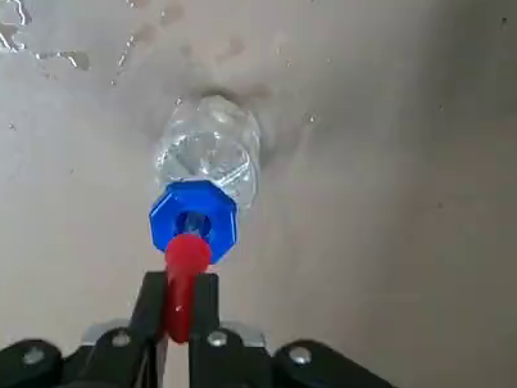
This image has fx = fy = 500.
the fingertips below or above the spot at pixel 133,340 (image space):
above
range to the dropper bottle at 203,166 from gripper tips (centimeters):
9
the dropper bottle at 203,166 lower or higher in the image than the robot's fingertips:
higher
